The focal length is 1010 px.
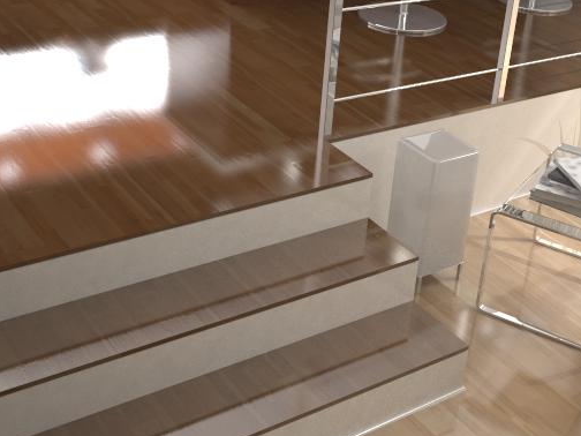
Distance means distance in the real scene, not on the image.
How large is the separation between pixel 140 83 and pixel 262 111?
0.45m

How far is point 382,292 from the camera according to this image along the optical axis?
2.88 meters

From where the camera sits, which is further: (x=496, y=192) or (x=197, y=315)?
(x=496, y=192)

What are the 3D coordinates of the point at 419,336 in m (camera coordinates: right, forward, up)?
(0.36, 2.82, -0.33)

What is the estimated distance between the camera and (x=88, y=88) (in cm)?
341

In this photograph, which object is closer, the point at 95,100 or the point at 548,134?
the point at 95,100

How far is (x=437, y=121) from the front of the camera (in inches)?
135

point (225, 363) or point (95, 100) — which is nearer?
point (225, 363)

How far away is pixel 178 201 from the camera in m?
2.79

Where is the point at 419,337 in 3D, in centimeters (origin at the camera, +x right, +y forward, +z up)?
(36, 282, -33)

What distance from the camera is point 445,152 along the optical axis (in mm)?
3094

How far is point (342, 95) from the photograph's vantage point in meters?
3.51

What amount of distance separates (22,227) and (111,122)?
657 millimetres

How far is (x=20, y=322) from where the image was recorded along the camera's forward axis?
2.54 metres

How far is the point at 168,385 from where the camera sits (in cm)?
259

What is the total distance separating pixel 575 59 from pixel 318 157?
4.90ft

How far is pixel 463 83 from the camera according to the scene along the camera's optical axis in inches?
145

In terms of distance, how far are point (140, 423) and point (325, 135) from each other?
1.13m

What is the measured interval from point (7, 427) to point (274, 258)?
82 centimetres

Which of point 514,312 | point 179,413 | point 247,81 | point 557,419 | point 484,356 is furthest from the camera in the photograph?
point 247,81

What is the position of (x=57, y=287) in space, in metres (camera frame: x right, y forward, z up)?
(-0.57, 2.59, -0.17)

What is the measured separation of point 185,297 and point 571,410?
43.8 inches

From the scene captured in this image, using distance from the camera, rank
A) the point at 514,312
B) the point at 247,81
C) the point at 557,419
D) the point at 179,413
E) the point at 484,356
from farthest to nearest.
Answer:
the point at 247,81 → the point at 514,312 → the point at 484,356 → the point at 557,419 → the point at 179,413
